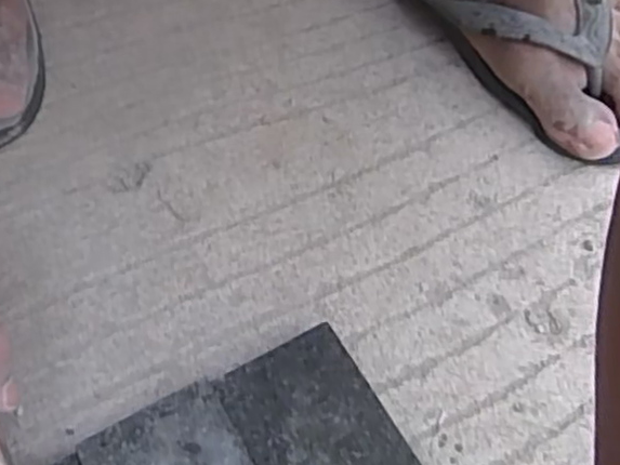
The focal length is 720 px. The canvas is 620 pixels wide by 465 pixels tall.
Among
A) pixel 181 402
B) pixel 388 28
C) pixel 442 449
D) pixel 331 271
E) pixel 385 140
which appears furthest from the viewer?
pixel 388 28

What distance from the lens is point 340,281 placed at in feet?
1.165

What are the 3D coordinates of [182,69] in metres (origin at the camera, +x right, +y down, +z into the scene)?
(-0.074, -0.093, 0.410)

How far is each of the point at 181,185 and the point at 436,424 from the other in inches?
6.68

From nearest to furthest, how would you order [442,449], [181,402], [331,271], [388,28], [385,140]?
[181,402] → [442,449] → [331,271] → [385,140] → [388,28]

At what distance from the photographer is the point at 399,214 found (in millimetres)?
381

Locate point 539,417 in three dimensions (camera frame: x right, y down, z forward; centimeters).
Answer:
(10.2, 8.4, 33.6)

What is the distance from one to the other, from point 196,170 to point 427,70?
0.511ft

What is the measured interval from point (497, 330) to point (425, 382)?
0.047 metres

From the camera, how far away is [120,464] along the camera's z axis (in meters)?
0.272

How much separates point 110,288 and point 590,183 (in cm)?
26.1

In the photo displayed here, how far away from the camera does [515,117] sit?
42.6 cm

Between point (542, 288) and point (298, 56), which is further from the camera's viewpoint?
point (298, 56)

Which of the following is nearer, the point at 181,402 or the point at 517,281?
the point at 181,402

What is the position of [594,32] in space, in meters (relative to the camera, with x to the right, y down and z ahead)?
(0.151, -0.106, 0.411)

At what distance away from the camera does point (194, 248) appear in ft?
1.152

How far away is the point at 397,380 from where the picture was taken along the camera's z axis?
0.333m

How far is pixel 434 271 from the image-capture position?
14.41 inches

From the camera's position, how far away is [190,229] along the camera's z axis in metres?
0.356

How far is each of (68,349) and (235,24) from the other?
0.733 feet

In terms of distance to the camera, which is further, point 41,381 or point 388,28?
point 388,28

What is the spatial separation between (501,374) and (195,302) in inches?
5.77

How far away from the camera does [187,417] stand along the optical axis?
0.930 feet
